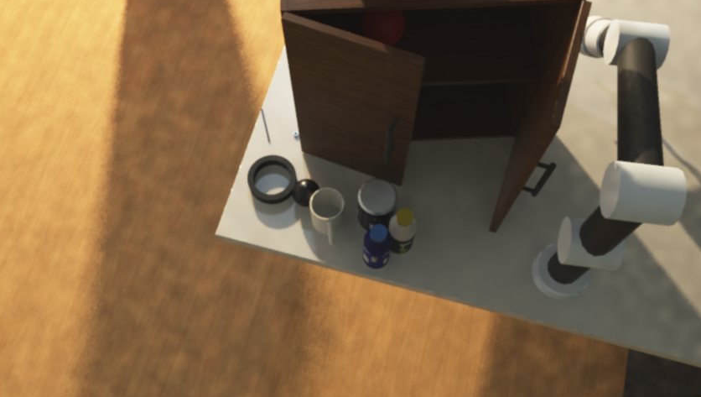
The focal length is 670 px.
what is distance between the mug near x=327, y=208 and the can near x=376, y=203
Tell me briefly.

approx 15 centimetres

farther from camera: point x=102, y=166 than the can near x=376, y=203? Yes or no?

yes

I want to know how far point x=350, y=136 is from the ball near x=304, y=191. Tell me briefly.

My estimate is 15 centimetres.

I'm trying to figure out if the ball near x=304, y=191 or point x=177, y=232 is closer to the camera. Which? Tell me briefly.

That's the ball near x=304, y=191.

